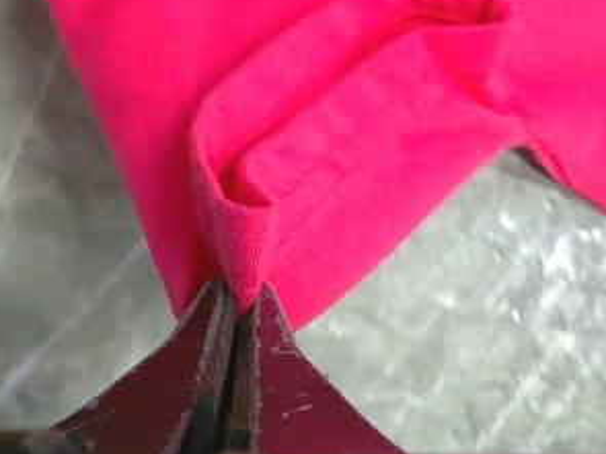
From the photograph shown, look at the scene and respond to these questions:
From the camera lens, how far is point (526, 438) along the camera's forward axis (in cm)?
37.5

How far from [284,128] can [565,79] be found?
175 mm

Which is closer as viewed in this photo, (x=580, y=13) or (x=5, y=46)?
(x=5, y=46)

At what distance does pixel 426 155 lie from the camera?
10.88 inches

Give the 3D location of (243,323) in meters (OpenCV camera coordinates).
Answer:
(-0.009, 0.015, 0.124)

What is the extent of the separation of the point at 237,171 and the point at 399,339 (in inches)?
4.98

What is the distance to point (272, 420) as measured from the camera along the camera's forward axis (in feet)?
0.28

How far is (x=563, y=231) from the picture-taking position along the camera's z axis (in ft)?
1.21

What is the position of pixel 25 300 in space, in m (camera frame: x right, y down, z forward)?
(-0.074, 0.020, 0.213)

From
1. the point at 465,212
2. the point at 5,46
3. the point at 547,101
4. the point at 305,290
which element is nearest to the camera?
the point at 5,46

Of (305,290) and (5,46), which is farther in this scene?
(305,290)

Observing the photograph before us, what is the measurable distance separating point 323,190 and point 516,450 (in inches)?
7.96

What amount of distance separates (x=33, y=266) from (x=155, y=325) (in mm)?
43

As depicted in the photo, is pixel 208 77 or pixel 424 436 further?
pixel 424 436

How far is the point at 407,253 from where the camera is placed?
30.5cm

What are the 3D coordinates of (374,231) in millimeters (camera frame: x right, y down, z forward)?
(22, 1, 253)

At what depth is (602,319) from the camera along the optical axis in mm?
401

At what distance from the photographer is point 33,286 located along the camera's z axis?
214mm

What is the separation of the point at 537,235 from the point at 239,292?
0.24 m

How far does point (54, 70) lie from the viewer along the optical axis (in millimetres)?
208

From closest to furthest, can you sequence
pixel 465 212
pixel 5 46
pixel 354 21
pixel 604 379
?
pixel 5 46
pixel 354 21
pixel 465 212
pixel 604 379

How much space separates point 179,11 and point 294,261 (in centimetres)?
7.4

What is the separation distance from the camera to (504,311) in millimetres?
348
